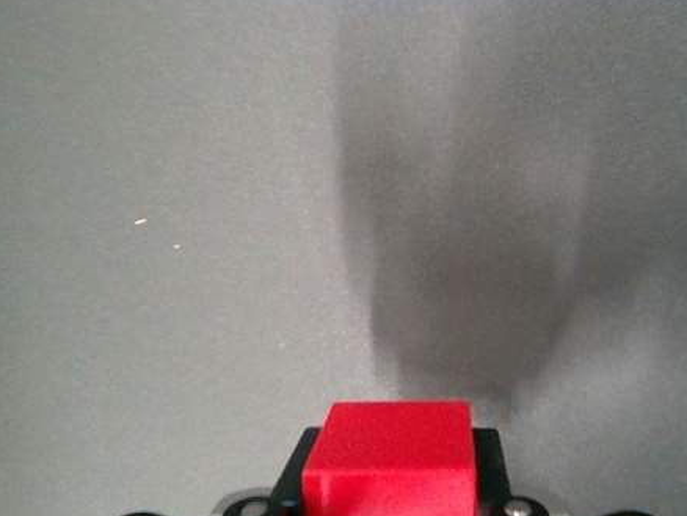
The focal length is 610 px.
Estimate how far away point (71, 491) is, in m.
0.22
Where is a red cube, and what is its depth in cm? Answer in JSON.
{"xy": [389, 468], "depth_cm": 12.0}
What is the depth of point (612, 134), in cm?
14.8
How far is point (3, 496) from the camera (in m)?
0.23
